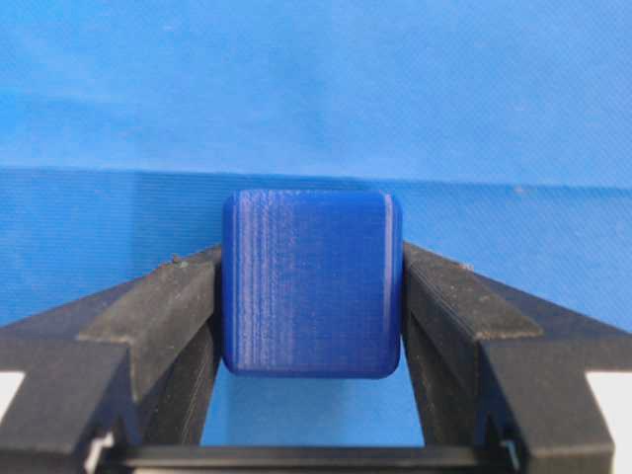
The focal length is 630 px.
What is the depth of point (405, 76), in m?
0.17
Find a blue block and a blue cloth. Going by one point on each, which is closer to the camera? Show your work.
Blue block: at (313, 282), depth ≈ 12.9 cm
Blue cloth: at (316, 89), depth ≈ 16.7 cm
Compare the depths: 12.9 < 16.7
Closer to the camera: blue block
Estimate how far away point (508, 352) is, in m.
0.09
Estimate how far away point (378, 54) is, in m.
0.17
